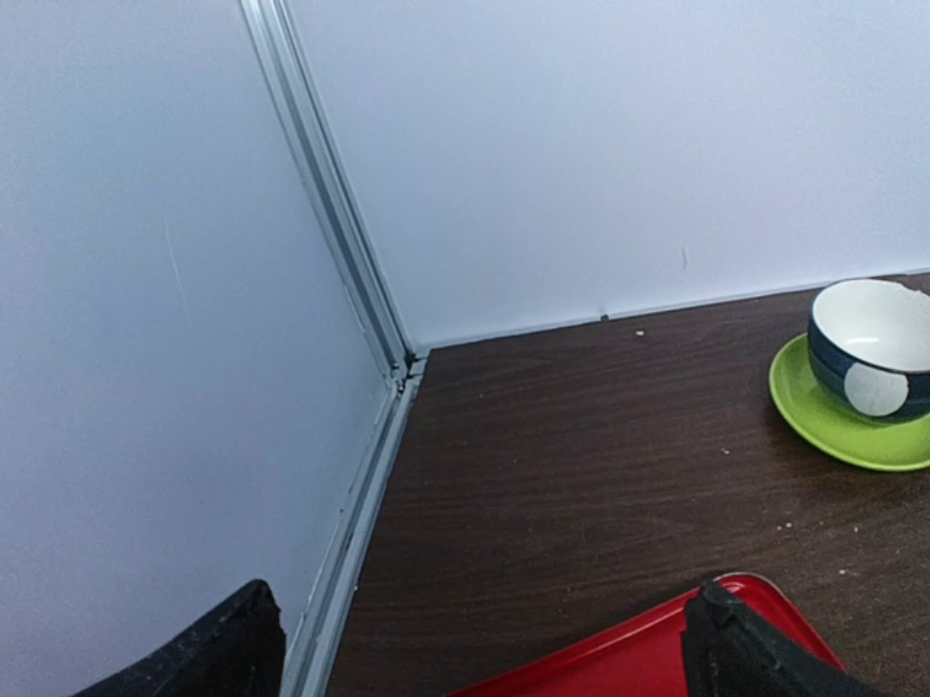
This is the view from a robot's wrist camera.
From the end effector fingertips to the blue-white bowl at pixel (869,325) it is 344 mm.
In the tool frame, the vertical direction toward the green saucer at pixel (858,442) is down.
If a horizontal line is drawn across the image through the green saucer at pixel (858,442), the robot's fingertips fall below it.
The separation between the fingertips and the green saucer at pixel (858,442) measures 279 mm.
